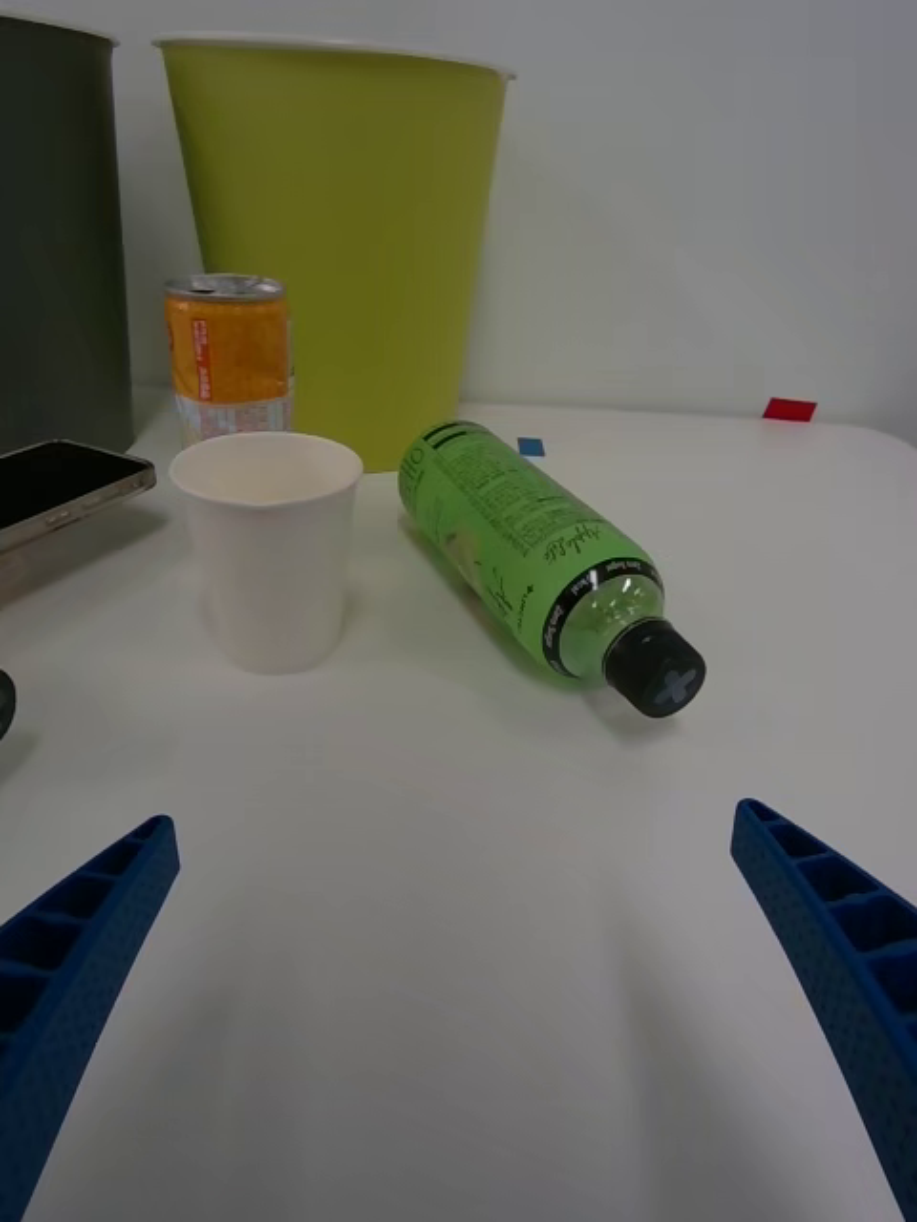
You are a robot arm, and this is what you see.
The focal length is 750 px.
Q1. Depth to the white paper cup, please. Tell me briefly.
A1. About 26.6 cm.

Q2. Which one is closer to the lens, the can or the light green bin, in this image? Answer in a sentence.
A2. That would be the can.

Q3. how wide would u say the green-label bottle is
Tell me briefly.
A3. Around 5.8 cm, I'd say.

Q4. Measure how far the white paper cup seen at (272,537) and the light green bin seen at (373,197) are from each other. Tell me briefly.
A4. Around 23.8 cm.

